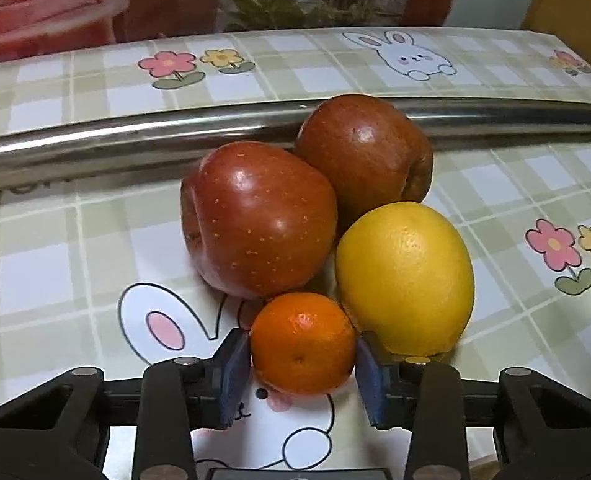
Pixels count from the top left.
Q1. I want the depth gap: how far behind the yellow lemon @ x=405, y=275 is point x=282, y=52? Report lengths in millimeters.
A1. About 177 millimeters

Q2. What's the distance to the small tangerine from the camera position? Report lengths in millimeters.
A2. About 138 millimeters

